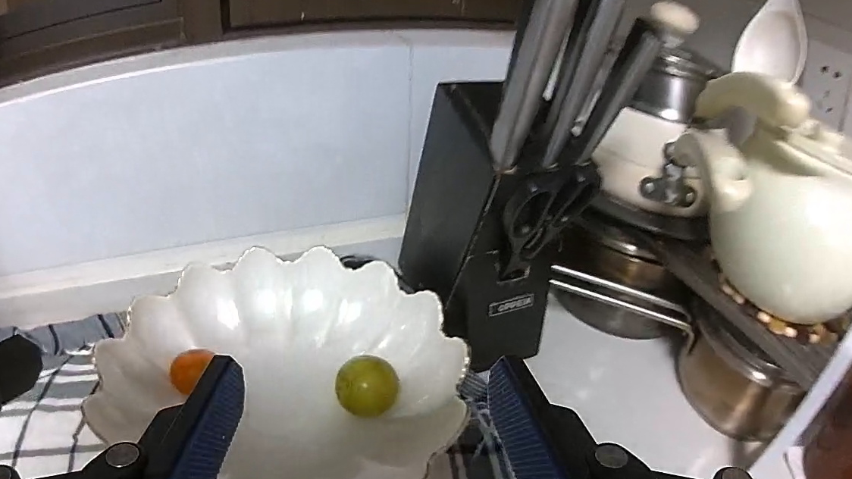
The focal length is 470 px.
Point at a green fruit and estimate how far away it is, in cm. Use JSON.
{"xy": [365, 386], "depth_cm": 32.7}
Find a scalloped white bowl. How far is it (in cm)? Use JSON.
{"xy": [306, 468], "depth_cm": 30.5}
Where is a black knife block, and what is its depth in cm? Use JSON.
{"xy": [454, 245], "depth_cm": 35.3}
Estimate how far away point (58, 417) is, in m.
0.330
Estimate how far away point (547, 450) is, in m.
0.078
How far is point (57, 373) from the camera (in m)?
0.374
